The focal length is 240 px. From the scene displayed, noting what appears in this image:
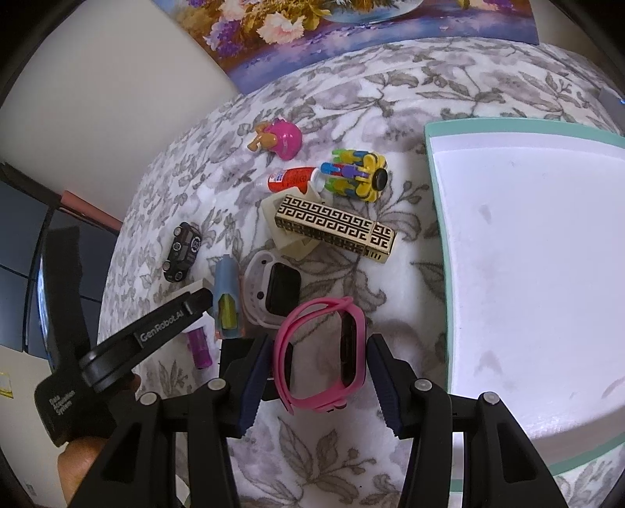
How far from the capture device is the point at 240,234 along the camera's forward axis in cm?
23.5

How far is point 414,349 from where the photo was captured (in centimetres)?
13.3

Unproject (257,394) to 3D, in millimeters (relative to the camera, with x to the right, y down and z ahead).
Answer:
(-23, 47, 84)

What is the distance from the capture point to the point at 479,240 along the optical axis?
0.417 ft

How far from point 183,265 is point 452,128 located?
0.979 feet

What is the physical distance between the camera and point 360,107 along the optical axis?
210 millimetres

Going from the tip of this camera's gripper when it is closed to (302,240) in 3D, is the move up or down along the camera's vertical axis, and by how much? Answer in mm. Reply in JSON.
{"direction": "up", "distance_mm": 61}

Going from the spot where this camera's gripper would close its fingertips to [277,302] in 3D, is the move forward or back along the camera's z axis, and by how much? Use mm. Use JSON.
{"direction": "forward", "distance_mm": 32}

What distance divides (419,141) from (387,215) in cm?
7.8

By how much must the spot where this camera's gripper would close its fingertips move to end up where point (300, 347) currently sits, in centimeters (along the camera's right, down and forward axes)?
(-1.3, 1.6, 4.0)

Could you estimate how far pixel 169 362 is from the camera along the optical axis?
24.3 centimetres

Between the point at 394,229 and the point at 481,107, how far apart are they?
160 millimetres

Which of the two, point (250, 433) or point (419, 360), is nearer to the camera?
point (419, 360)

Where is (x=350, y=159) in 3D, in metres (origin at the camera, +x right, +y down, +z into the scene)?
(0.024, -0.083, 0.157)

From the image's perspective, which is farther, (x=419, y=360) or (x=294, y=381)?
(x=294, y=381)

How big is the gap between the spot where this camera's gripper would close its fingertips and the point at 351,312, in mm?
25

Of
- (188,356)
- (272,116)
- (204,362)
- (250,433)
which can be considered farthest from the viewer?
(272,116)

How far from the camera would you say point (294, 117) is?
0.814 ft

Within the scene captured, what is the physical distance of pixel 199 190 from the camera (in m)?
0.288

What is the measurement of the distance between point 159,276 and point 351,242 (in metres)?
0.304

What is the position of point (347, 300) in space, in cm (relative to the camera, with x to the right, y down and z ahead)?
(1.6, 1.3, 12.5)

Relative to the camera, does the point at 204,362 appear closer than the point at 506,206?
No

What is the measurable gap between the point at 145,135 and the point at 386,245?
80.4cm

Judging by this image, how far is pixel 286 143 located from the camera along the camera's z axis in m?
0.211

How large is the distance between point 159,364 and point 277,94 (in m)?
0.444

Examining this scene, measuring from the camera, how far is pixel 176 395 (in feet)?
0.729

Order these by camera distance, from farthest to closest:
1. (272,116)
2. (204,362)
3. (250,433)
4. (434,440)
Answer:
(272,116) > (204,362) > (250,433) > (434,440)
